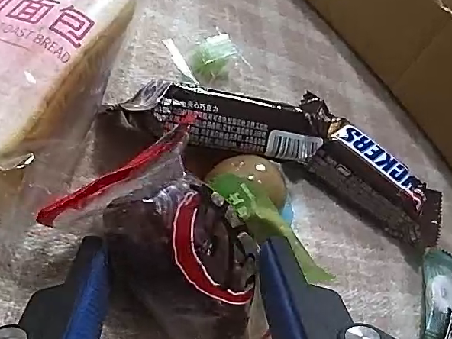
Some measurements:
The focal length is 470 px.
From the viewpoint of this photo, the dark snack near (230, 121) is 6 inches away.
In camera coordinates, the cardboard box near (451, 46) has a depth of 8 inches.
